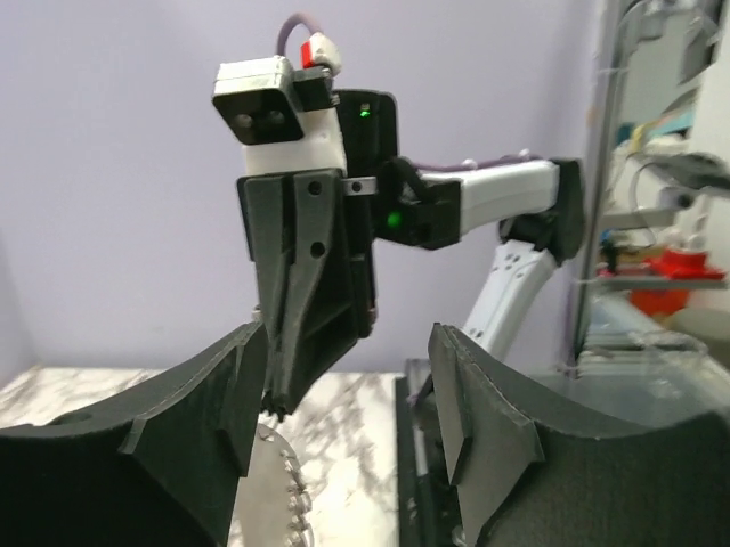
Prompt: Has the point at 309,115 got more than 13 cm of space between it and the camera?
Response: yes

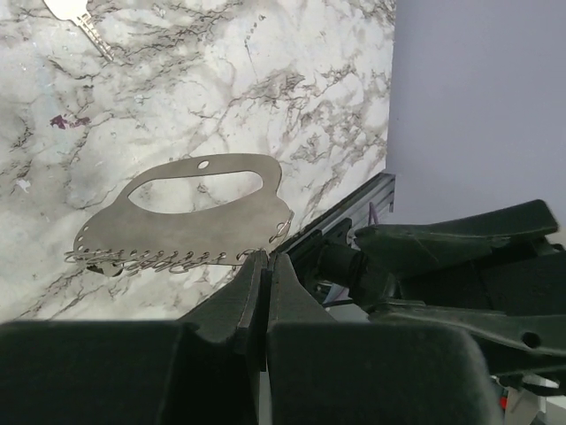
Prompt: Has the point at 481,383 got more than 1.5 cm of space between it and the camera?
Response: yes

